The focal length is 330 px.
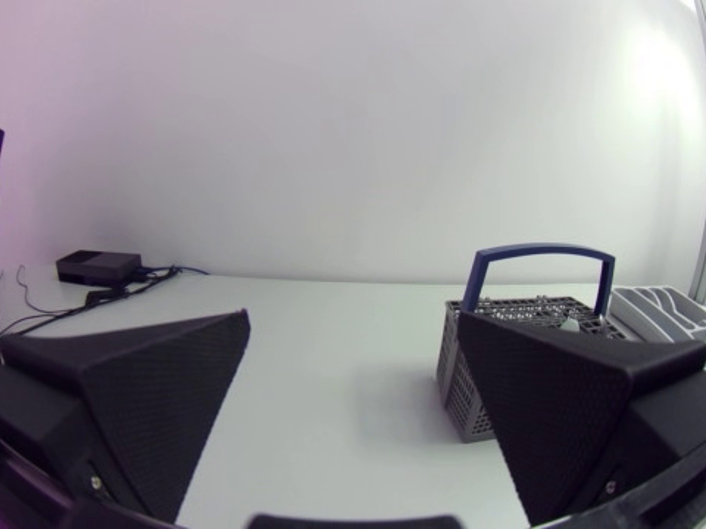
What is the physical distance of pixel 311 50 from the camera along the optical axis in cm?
63.6

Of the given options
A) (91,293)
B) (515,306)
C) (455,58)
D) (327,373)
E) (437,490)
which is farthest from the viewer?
(455,58)

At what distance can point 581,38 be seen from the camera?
61.0 cm

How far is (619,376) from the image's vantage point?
0.130ft

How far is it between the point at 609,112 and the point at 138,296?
4.353 ft

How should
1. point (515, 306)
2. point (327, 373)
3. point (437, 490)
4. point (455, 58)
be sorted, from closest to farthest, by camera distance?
point (437, 490), point (515, 306), point (327, 373), point (455, 58)

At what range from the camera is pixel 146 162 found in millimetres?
705

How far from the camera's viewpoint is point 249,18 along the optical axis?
600 millimetres

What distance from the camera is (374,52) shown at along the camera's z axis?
641 millimetres

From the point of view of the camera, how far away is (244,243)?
78.0 centimetres

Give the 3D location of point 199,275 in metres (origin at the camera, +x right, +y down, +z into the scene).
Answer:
(-0.389, 0.033, 0.783)

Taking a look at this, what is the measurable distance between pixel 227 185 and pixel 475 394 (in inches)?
26.74

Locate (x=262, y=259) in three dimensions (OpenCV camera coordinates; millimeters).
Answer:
(-221, -11, 795)

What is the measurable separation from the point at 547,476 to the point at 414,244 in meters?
0.751

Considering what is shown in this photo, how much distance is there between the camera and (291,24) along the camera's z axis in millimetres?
611

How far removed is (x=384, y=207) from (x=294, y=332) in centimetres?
36.3

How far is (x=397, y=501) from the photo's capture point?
0.257 metres

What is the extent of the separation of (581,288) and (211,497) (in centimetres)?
96.5

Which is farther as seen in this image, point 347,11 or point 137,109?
point 137,109

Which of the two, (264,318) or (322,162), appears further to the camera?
(322,162)

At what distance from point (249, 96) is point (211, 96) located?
0.322 ft

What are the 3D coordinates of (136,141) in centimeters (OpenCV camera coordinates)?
(-56.2, -30.5, 68.5)

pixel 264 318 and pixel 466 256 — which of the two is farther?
pixel 466 256
